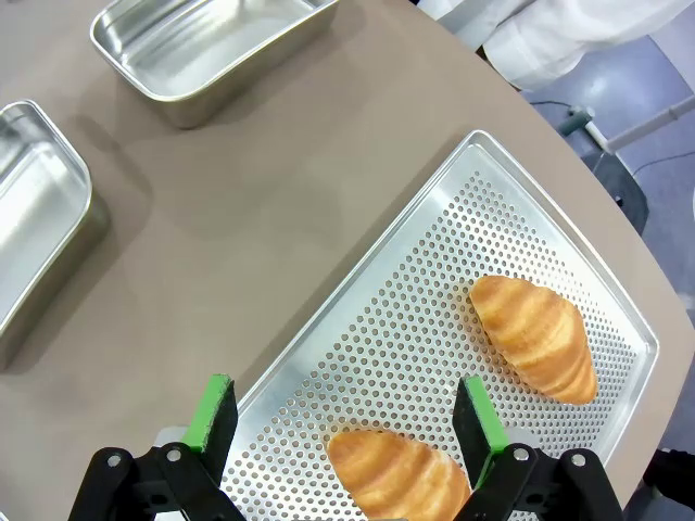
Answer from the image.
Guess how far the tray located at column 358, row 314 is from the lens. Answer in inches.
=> ~10.5 inches
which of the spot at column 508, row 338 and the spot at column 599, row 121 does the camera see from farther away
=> The spot at column 599, row 121
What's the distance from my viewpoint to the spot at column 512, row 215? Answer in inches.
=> ~12.1 inches
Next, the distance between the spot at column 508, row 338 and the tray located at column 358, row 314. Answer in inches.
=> ~4.2 inches
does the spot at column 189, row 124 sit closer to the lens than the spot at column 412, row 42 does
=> Yep
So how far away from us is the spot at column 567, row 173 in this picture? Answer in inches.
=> ~13.1 inches
